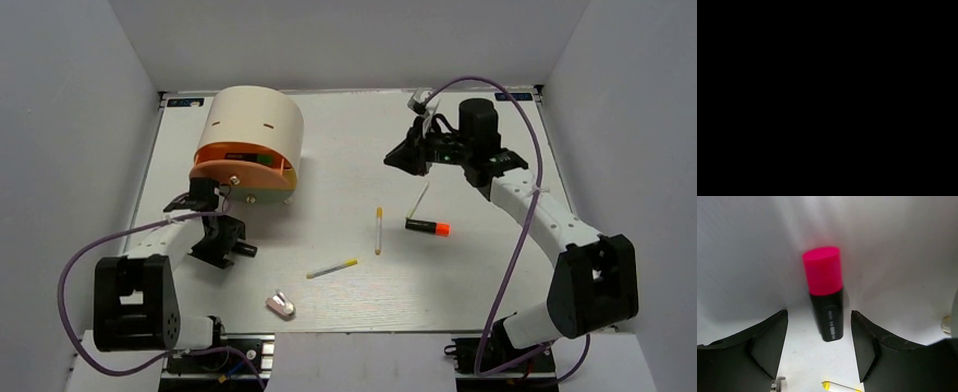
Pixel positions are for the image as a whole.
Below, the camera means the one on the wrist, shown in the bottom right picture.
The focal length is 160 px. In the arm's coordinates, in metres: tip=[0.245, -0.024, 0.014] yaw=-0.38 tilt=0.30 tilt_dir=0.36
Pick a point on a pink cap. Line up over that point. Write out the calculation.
Pink cap: pixel (824, 293)
Where the gripper would land: (818, 313)
Error right in the picture ≈ 0.003 m
Error up in the picture ≈ 0.032 m
Picture right, in the arm's axes = (cos(yaw), sin(yaw)) = (cos(-0.38), sin(-0.38)) = (0.929, -0.371)
Picture up, in the arm's axes = (-sin(yaw), cos(yaw)) = (0.371, 0.929)
Move = error right × picture right + error up × picture up = 0.003 × (0.929, -0.371) + 0.032 × (0.371, 0.929) = (0.015, 0.029) m
Target = tip + move = (0.245, -0.024) + (0.015, 0.029) = (0.260, 0.005) m
Length of the move = √(0.015² + 0.029²) = 0.033 m
Lined up before moving (within 0.02 m)? 0.033 ≥ 0.02, so no
